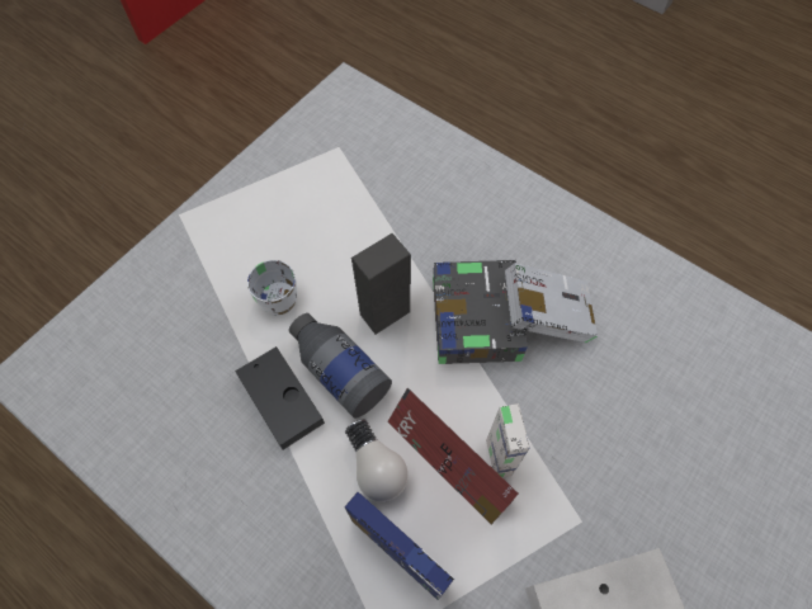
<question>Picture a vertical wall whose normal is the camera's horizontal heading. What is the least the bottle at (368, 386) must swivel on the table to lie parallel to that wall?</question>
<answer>approx. 47 degrees</answer>
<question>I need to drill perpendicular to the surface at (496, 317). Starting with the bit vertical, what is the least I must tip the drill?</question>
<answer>approx. 0 degrees</answer>
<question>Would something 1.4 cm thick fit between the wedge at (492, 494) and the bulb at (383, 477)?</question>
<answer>yep</answer>
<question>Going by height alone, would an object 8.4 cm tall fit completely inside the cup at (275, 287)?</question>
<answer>nope</answer>
